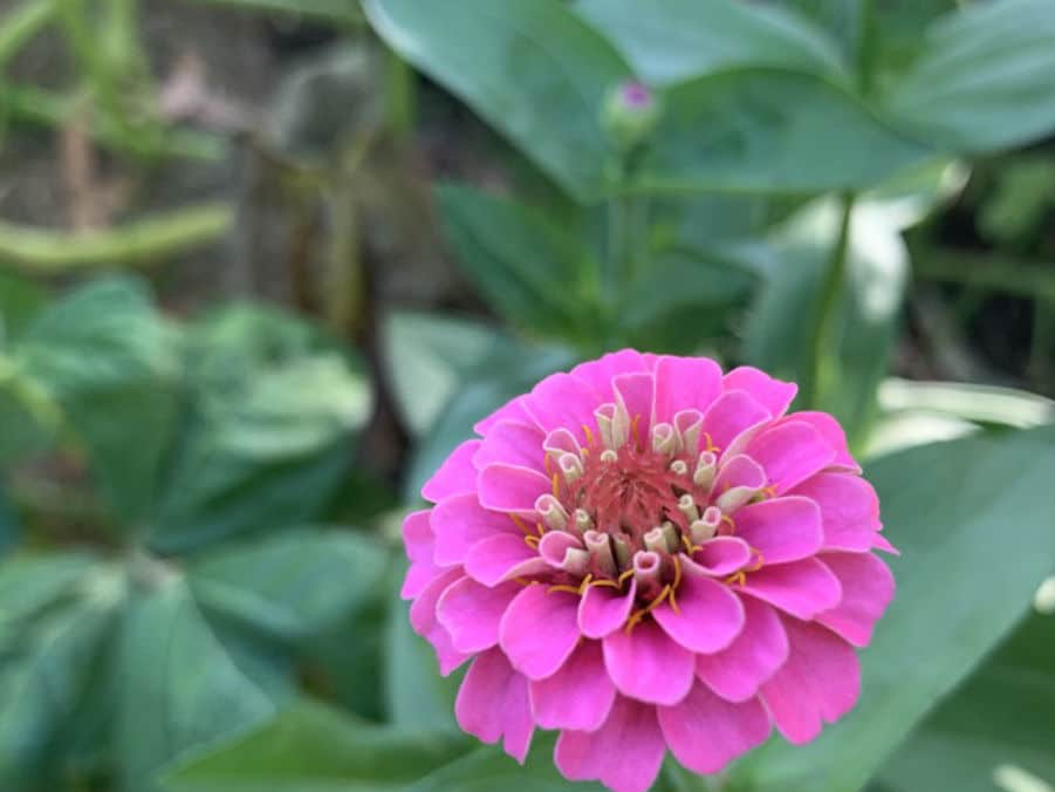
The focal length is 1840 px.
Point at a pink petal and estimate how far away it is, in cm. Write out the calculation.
Location: (495, 704)
Endpoints: (477, 656), (521, 763)
Size in pixels = √((521 - 477)² + (763 - 656)²) = 116 px
Physical size ≈ 1.3 cm
Distance = focal length × physical size / size in pixels = 1840 × 1.3 / 116 = 20.6 cm
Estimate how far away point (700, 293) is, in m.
0.353
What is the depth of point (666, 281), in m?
0.352
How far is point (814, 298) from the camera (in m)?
0.348
